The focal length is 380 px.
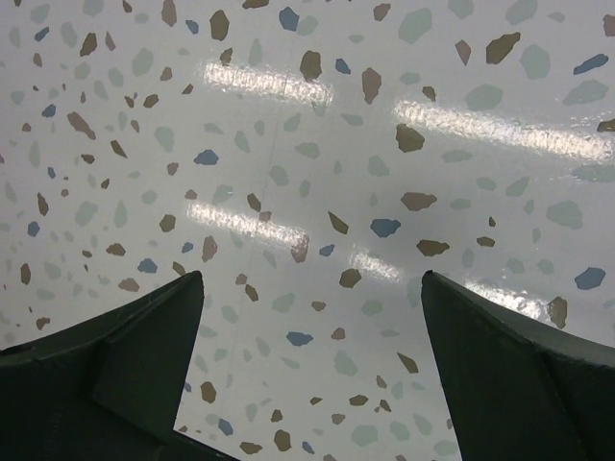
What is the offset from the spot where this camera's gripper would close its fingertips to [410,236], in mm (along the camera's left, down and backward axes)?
(-62, -18, -91)

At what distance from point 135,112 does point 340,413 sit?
26.9cm

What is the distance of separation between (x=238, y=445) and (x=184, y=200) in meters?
0.20

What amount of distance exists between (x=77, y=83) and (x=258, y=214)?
18.0cm

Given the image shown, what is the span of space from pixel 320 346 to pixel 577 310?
163 mm

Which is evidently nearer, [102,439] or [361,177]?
[102,439]

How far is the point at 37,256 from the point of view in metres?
0.33

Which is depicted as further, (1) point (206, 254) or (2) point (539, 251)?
(1) point (206, 254)

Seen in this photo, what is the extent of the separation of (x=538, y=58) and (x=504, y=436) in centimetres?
20.3

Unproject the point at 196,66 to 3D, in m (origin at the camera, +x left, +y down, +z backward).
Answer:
(0.082, -0.118, -0.261)

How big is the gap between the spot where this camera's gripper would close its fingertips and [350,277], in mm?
110

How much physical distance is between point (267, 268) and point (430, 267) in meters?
0.11

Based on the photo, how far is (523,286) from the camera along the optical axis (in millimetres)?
227

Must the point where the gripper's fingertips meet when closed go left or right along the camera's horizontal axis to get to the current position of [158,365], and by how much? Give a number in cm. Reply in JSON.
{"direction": "left", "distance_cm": 4.3}

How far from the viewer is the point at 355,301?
0.26 m

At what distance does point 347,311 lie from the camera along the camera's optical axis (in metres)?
0.26

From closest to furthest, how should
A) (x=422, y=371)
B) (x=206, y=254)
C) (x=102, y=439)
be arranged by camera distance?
1. (x=102, y=439)
2. (x=422, y=371)
3. (x=206, y=254)

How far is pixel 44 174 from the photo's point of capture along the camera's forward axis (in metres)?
0.32

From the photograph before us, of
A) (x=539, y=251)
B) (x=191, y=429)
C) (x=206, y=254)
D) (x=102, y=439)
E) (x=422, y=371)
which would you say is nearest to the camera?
(x=102, y=439)

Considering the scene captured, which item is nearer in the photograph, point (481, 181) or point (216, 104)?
point (481, 181)

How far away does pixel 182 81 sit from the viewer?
0.871ft

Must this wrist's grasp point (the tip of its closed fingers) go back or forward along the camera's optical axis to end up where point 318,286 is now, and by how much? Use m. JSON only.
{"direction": "forward", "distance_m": 0.114}

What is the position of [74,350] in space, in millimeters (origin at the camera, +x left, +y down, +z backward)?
(47, 22, -73)

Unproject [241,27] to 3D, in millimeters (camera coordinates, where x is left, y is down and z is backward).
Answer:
(48, -138, -247)

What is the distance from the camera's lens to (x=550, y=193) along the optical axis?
0.21m

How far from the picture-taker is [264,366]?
0.940 ft

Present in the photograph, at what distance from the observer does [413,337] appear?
25.1 cm
